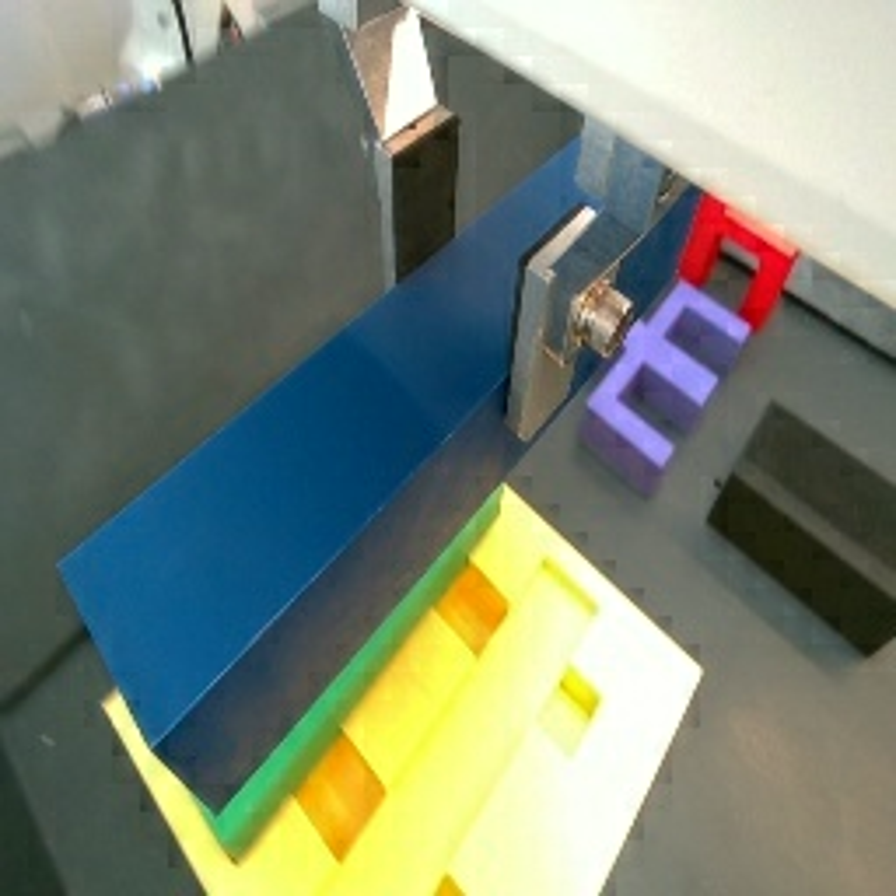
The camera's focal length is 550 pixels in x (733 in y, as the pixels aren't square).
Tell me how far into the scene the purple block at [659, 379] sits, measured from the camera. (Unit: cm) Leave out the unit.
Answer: 44.1
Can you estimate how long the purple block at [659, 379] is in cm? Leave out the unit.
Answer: 15.5
